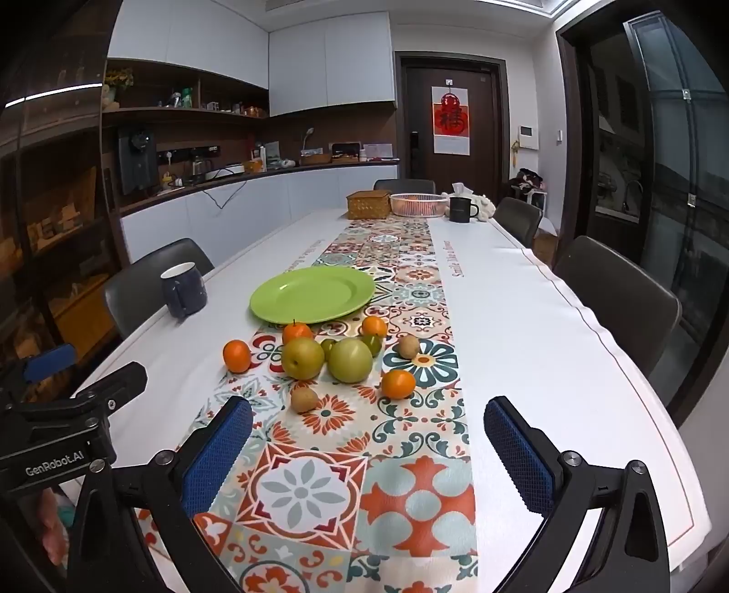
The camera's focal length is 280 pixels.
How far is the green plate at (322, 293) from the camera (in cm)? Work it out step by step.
Real size ≈ 22.1 cm
Edges: (250, 303), (374, 287)
Size in pixels = √((374 − 250)² + (303 − 287)²) = 125 px
Depth = focal length × real size ÷ size in pixels = 280 × 22.1 ÷ 125 = 49.5 cm
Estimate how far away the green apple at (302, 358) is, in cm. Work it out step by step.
Real size ≈ 4.8 cm
Edges: (281, 358), (324, 358)
Size in pixels = 324 − 281 = 43 px
Depth = focal length × real size ÷ size in pixels = 280 × 4.8 ÷ 43 = 31.3 cm
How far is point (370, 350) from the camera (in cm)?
34.4
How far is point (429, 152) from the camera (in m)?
2.237
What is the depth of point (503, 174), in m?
2.072
